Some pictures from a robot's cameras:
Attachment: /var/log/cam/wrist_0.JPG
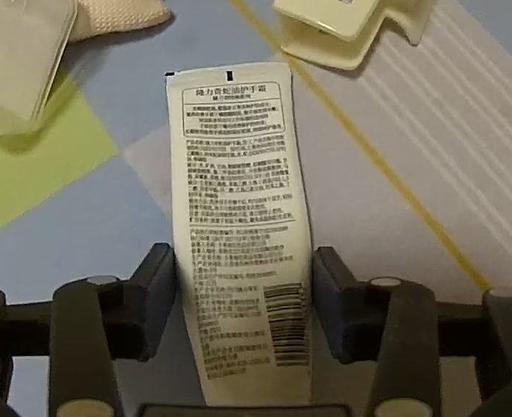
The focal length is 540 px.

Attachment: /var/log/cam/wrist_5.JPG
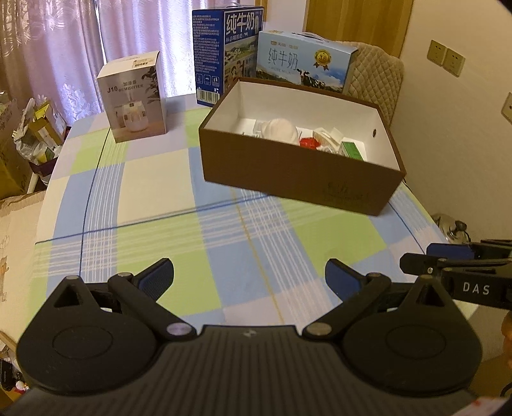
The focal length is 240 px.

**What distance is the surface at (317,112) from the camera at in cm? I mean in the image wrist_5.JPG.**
Roughly 52.7 cm from the viewpoint.

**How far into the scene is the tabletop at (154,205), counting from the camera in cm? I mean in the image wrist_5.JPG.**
It's roughly 40.0 cm from the lens.

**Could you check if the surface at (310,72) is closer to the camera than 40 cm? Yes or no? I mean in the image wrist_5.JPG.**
no

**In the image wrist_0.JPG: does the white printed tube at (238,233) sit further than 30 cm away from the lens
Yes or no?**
no

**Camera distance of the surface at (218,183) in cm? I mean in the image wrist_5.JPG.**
It's roughly 43.6 cm from the lens.

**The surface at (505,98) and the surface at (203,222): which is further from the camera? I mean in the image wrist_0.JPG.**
It would be the surface at (505,98).

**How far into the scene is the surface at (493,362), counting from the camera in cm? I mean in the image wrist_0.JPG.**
8.3 cm from the camera.

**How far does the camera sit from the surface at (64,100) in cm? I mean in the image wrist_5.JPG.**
111.5 cm.

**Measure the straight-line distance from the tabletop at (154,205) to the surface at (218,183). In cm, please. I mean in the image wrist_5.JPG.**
My estimate is 12.4 cm.

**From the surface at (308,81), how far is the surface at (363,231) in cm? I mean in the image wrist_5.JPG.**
44.4 cm

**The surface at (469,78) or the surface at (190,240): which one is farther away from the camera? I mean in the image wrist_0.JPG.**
The surface at (469,78) is farther.

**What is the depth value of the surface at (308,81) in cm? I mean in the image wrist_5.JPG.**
59.5 cm, roughly.

